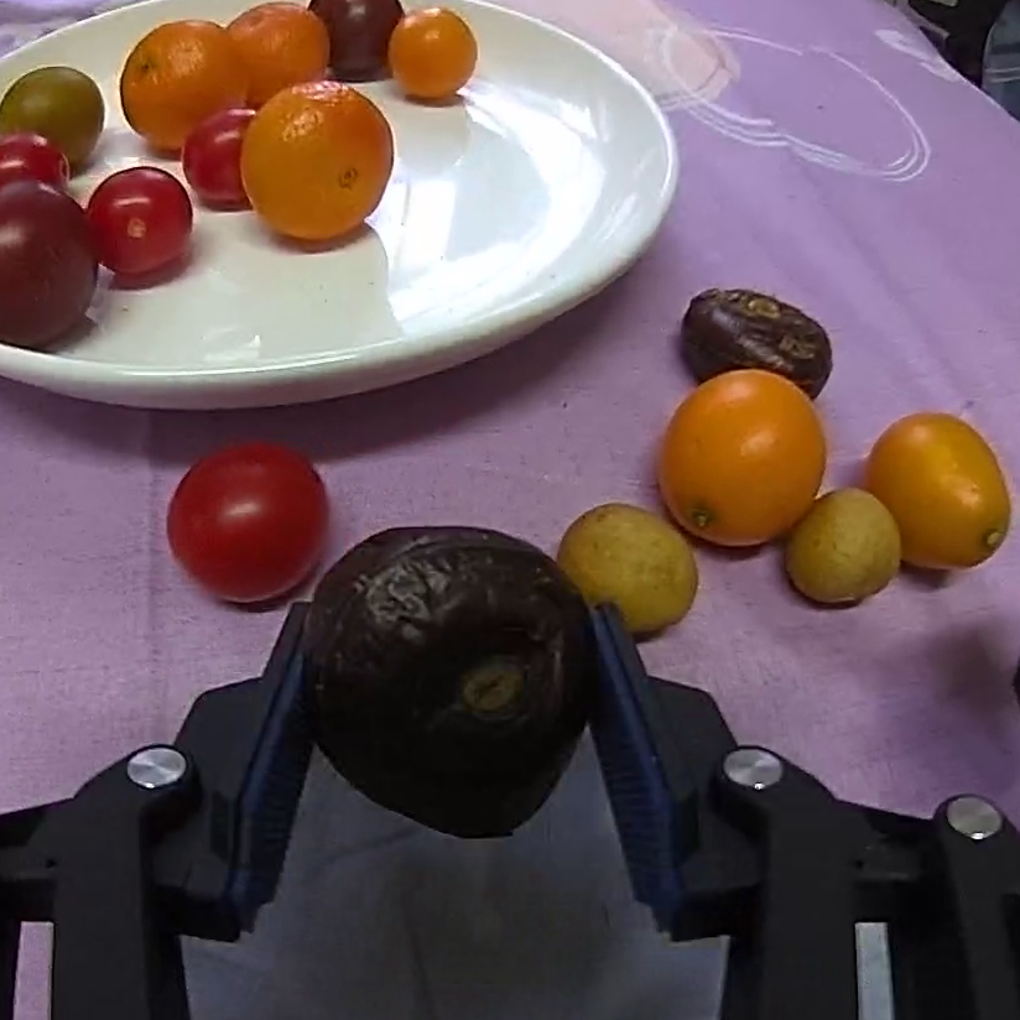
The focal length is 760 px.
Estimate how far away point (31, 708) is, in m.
0.126
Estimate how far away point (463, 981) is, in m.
0.104
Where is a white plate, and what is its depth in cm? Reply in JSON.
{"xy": [527, 190], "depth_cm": 23.7}
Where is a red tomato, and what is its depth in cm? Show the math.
Location: (246, 513)
Endpoints: (247, 443), (247, 603)
Apparent size = 603 - 443 = 160 px
Real size ~ 3.0 cm
Depth = focal length * real size / apparent size = 760 * 3.0 / 160 = 14.2 cm
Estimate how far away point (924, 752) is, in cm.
13.3
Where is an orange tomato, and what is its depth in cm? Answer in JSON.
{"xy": [742, 463], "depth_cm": 14.8}
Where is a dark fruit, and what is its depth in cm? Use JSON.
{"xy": [446, 641], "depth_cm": 9.6}
